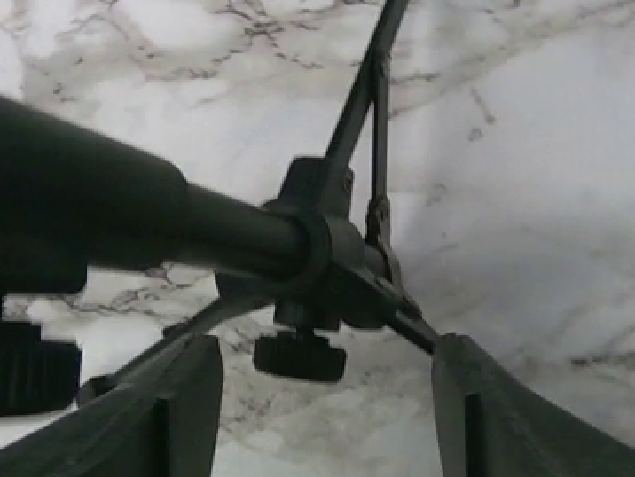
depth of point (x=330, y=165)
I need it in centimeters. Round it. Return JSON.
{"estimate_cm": 16}

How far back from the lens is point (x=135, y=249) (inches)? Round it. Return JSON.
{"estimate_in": 4}

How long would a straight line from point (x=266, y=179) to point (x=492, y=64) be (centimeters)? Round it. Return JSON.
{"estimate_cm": 8}

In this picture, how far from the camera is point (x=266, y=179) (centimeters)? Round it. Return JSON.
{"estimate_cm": 24}

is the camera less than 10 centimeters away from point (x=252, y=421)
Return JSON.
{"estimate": false}

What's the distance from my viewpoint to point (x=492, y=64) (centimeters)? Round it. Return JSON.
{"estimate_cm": 21}

